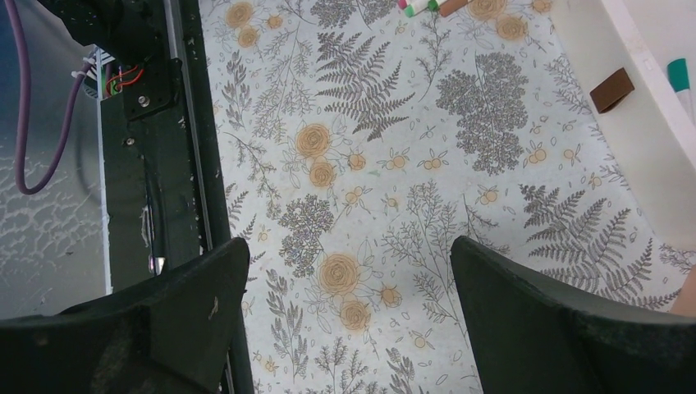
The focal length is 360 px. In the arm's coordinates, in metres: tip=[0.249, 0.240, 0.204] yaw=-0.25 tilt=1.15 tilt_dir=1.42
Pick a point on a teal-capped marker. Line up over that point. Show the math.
Teal-capped marker: at (677, 71)
Where the gripper would land: (400, 274)
Error right in the picture ≈ 0.248 m
Error up in the picture ≈ 0.165 m
Picture right, in the arm's axes = (cos(yaw), sin(yaw)) = (cos(-0.25), sin(-0.25)) = (0.969, -0.247)
Picture up, in the arm's axes = (-sin(yaw), cos(yaw)) = (0.247, 0.969)
Move = error right × picture right + error up × picture up = 0.248 × (0.969, -0.247) + 0.165 × (0.247, 0.969) = (0.281, 0.099) m
New position = tip + move = (0.249, 0.240) + (0.281, 0.099) = (0.530, 0.339) m
Distance to move = √(0.281² + 0.099²) = 0.298 m
Lined up to begin with (within 0.02 m)? 0.298 ≥ 0.02, so no
